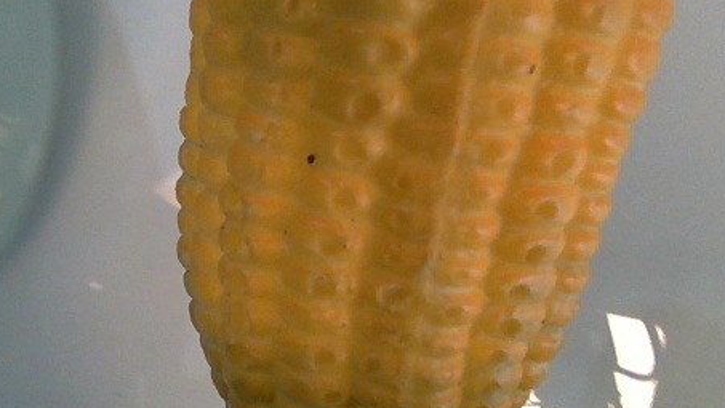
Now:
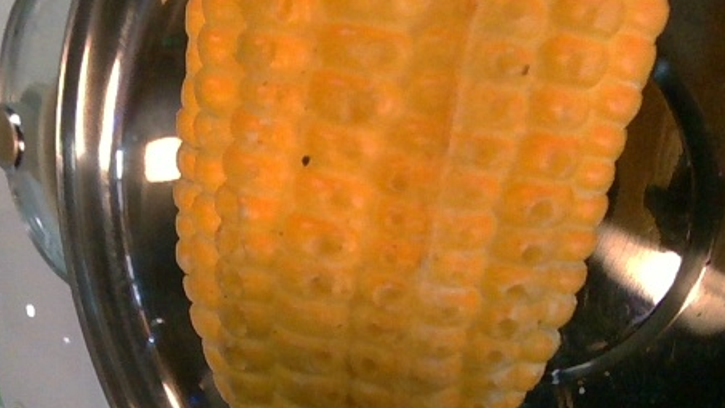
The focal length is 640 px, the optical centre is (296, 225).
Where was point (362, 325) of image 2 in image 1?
moved
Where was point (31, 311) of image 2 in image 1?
out of view
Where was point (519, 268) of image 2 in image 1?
moved
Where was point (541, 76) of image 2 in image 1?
moved
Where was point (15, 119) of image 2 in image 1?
out of view
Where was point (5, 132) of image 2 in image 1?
out of view
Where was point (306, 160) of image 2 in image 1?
moved
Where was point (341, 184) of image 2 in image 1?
moved
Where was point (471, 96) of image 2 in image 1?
moved
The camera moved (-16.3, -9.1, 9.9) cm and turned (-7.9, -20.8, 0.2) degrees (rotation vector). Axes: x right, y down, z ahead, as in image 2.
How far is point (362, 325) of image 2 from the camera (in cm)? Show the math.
Same point in image 1: it moved, so can't triangulate
Depth ~ 6.2 cm
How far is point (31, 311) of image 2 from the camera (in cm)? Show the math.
Same point in image 1: out of view, so can't triangulate
Depth ~ 56.4 cm
